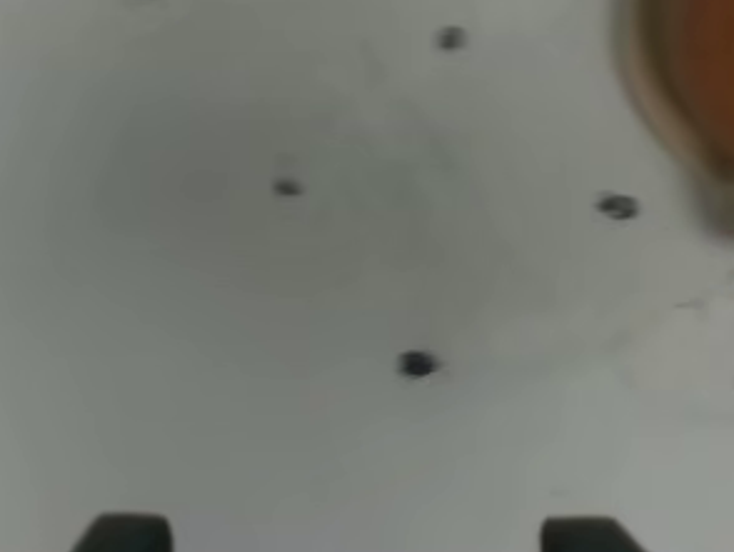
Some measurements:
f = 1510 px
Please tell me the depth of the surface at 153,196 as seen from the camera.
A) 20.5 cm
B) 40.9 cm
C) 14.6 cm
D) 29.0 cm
B
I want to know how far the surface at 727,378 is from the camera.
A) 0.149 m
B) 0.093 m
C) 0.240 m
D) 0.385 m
D
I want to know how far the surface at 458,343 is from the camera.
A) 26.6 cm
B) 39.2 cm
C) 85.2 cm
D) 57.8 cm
B
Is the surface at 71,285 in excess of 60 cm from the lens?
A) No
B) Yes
A
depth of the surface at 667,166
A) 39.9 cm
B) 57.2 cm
A
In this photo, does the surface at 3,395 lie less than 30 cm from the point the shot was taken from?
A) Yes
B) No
B
